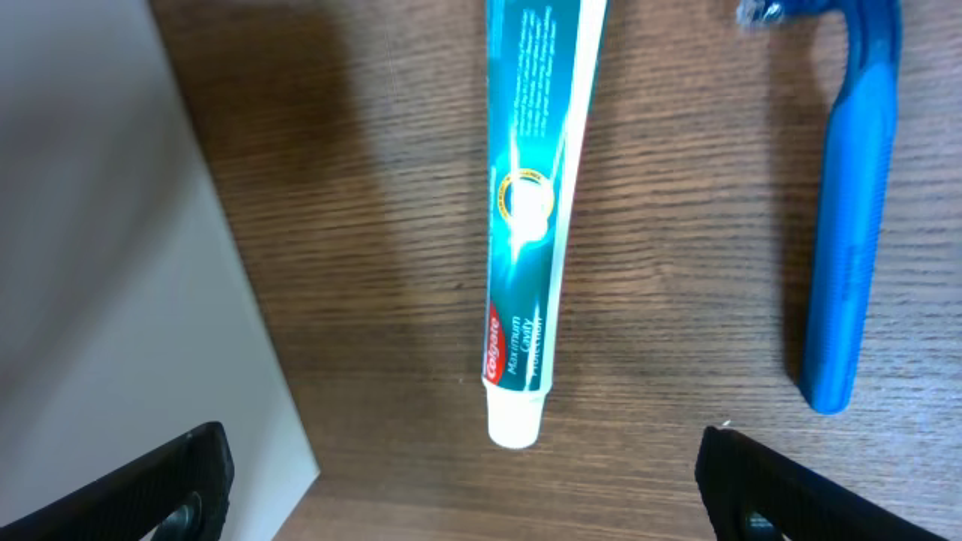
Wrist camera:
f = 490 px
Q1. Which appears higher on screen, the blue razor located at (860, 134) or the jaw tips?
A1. the blue razor located at (860, 134)

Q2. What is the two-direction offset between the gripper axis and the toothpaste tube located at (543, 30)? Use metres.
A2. right: 0.015 metres, then up: 0.075 metres

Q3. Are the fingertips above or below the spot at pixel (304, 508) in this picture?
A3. above

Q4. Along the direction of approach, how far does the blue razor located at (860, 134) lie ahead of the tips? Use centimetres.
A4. approx. 3.4 centimetres

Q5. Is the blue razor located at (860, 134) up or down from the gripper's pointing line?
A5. up

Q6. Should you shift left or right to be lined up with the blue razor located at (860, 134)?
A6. right

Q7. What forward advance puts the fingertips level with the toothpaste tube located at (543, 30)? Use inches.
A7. approx. 2.1 inches

